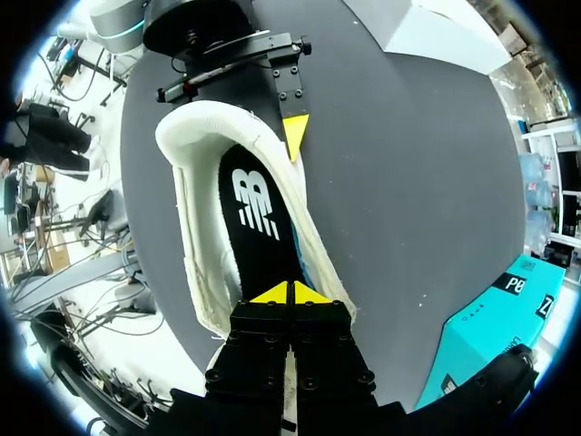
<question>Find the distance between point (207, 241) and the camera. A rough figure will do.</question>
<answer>The depth is 5 in.</answer>
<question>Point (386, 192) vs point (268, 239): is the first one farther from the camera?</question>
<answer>yes</answer>
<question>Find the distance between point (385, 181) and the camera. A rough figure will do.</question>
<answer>It's about 7 in away.</answer>
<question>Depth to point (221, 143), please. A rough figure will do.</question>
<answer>That's 5 in.</answer>
